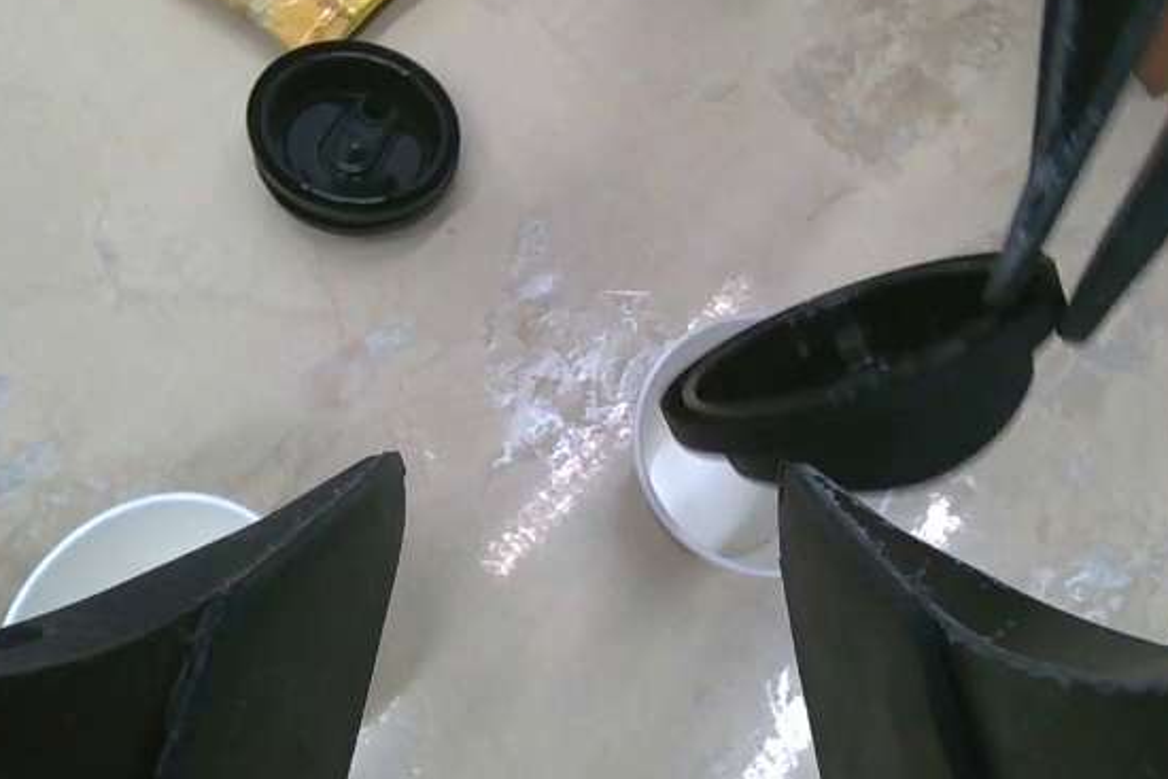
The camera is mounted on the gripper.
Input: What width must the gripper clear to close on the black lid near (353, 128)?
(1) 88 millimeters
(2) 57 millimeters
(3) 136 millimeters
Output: (1)
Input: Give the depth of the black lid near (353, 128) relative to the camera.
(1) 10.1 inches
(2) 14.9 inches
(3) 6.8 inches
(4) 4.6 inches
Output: (2)
